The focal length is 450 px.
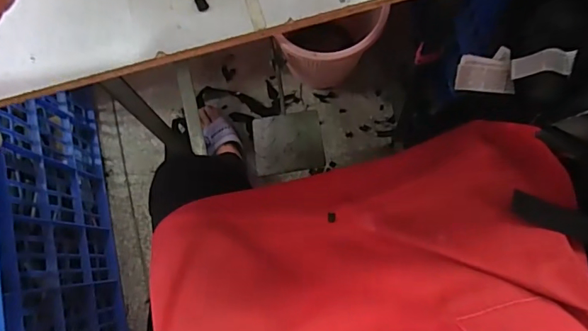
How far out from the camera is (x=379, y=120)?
1032 millimetres

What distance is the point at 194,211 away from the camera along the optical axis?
1.643 feet

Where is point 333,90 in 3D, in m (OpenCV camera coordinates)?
(0.089, -0.169, 1.046)

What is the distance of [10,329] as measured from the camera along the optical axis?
2.005ft

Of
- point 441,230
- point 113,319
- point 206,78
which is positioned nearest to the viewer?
point 441,230

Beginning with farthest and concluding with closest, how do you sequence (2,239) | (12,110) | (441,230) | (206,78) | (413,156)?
(206,78)
(12,110)
(2,239)
(413,156)
(441,230)

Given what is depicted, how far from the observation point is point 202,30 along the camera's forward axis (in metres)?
0.351

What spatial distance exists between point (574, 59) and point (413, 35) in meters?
0.364

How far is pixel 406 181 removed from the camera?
0.522 m

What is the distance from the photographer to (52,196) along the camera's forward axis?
846mm

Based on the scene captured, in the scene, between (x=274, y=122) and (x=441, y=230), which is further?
(x=274, y=122)

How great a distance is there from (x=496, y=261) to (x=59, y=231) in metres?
0.752

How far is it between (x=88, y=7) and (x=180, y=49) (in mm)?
85

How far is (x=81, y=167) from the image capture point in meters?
0.991

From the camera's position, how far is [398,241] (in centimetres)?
48.3

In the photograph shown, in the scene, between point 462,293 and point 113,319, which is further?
point 113,319

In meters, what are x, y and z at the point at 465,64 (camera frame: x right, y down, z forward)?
(0.209, -0.122, 0.567)

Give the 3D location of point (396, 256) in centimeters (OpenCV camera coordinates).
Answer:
(10.7, 9.6, 47.4)

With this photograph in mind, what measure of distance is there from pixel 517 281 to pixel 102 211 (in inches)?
35.14

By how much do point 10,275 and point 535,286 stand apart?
0.668m

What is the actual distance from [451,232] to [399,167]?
0.344ft

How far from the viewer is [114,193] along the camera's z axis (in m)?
1.052

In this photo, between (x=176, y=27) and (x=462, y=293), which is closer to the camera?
(x=176, y=27)
